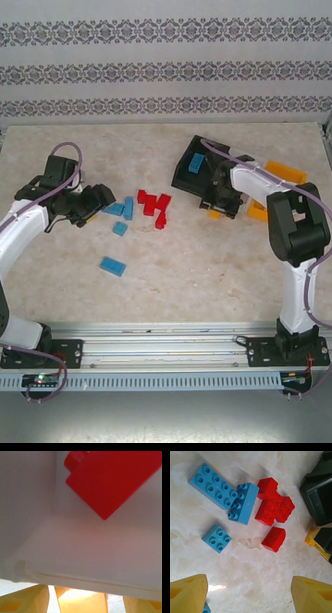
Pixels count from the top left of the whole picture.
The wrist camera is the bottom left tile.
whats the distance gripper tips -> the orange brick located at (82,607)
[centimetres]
1.1 cm
